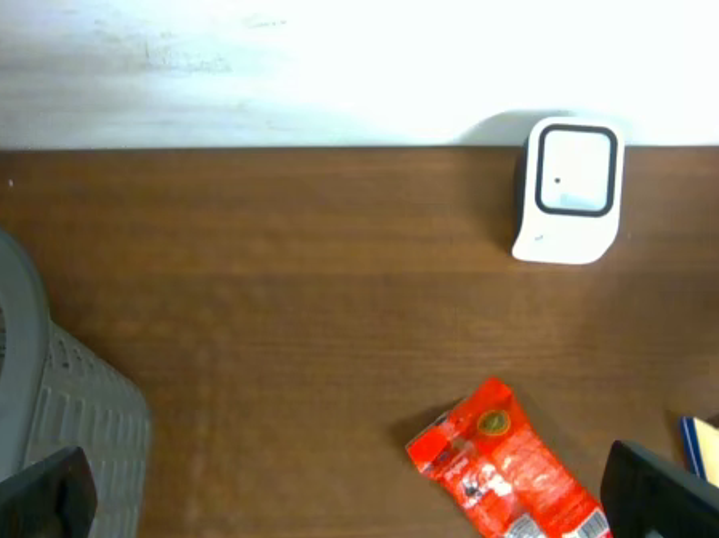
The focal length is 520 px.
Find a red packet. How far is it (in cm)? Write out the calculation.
Pixel: (481, 453)
Edge pixels: (472, 521), (555, 457)
Apparent size = sqrt((555 - 472)**2 + (521 - 457)**2) = 105 px
Actual size ~ 9.0 cm
Depth = focal length * actual size / apparent size = 520 * 9.0 / 105 = 44.6 cm
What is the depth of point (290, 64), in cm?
48.0
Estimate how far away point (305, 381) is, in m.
0.51
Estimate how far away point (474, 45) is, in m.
0.46
